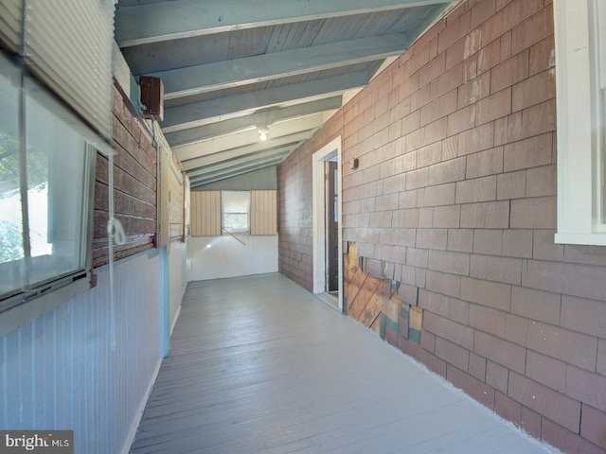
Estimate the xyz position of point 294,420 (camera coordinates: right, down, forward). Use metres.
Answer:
(-0.05, 1.21, 1.74)

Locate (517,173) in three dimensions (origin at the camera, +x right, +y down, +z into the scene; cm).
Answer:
(127, -32, 165)

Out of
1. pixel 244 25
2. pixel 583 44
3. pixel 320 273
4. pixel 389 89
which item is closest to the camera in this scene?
pixel 583 44

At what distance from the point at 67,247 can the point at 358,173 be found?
2.97 metres

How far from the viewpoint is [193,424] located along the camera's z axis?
5.61 ft

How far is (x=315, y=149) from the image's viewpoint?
4.75m

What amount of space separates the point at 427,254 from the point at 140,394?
2.31 m

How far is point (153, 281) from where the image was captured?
228cm

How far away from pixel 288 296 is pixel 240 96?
3202mm

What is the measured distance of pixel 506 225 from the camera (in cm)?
171

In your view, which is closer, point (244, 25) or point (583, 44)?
point (583, 44)

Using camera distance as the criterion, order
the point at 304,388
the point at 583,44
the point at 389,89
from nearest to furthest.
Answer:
the point at 583,44
the point at 304,388
the point at 389,89

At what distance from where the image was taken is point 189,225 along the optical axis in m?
6.17

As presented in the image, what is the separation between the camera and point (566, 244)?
56.1 inches

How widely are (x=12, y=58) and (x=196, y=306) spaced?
4053 mm

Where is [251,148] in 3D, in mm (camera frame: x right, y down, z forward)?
(-893, -1369, 4820)

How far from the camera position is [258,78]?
2.32 m

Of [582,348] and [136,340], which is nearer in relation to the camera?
[582,348]

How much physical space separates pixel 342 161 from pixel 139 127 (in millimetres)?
2625

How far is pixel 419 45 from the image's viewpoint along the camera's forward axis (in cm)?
241

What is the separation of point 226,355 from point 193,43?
2595 millimetres

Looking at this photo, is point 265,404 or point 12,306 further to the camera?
point 265,404

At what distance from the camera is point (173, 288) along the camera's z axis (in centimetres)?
347
